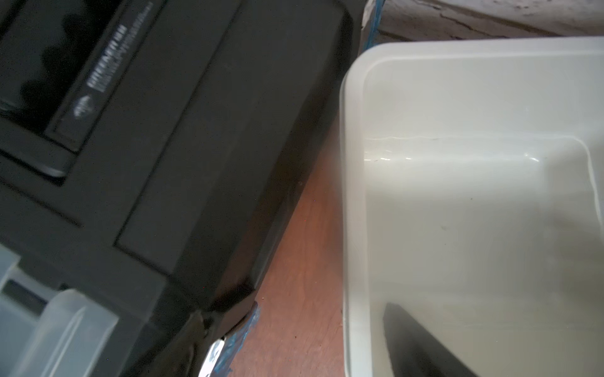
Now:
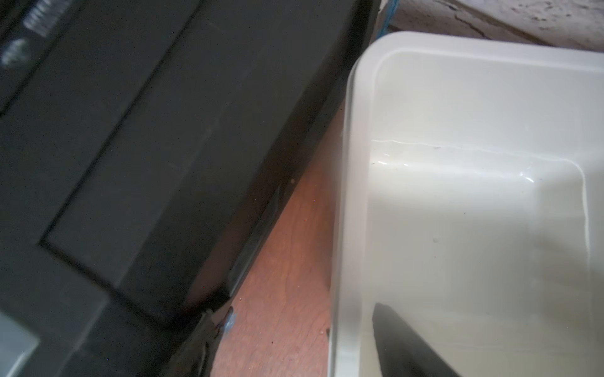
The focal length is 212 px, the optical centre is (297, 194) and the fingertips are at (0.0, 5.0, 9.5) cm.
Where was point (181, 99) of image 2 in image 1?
[207, 125]
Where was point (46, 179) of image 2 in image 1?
[114, 198]
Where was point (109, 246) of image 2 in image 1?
[163, 243]
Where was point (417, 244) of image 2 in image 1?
[425, 233]
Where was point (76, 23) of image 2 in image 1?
[125, 78]
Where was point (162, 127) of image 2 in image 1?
[194, 148]
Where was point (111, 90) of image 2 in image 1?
[155, 125]
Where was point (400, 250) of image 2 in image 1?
[408, 241]
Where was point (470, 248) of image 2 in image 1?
[479, 232]
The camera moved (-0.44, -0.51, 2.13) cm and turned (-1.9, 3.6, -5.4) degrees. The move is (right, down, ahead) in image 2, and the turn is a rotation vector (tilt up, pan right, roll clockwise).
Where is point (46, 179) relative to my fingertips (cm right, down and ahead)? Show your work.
Match in image 1: (114, 198)
Lens distortion: small
With the camera's turn undone = (114, 198) rotated by (1.9, -3.6, 5.4) degrees = (90, 172)
Shift in x = 90 - 46 = 44 px
Pixels from centre = 90 - 297 = -207 px
Depth = (focal length × move right - pixels from centre × move ahead) / shift = (212 × (-0.44) - (-207) × 2.13) / 44 = (-93.28 - (-440.91)) / 44 = 347.63 / 44 = 7.9 cm
Right of the camera = (x - centre x) × depth / focal length = (46 - 297) × 7.9 / 212 = -9.4 cm
Down from the camera = (y - centre y) × depth / focal length = (179 - 194) × 7.9 / 212 = -0.6 cm
Offset = (right, down, depth) - fingertips = (-9.4, -0.6, 7.9) - (0.0, 5.0, 9.5) = (-9.4, -5.6, -1.6) cm
If I closed now, would that point be between the fingertips? no
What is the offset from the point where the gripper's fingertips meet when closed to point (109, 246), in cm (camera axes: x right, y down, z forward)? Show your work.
Match in image 1: (163, 243)
Lens distortion: small
With the camera's turn undone = (163, 243) rotated by (1.9, -3.6, 5.4) degrees = (141, 224)
Shift in x = 141 - 109 = 32 px
Pixels from centre = 141 - 297 = -156 px
Depth = (focal length × move right - pixels from centre × move ahead) / shift = (212 × (-0.44) - (-156) × 2.13) / 32 = (-93.28 - (-332.28)) / 32 = 239 / 32 = 7.5 cm
Right of the camera = (x - centre x) × depth / focal length = (109 - 297) × 7.5 / 212 = -6.7 cm
Down from the camera = (y - centre y) × depth / focal length = (246 - 194) × 7.5 / 212 = 1.8 cm
Offset = (right, down, depth) - fingertips = (-6.7, 1.8, 7.5) - (0.0, 5.0, 9.5) = (-6.7, -3.2, -2.0) cm
If I closed now, would that point be between the fingertips? no
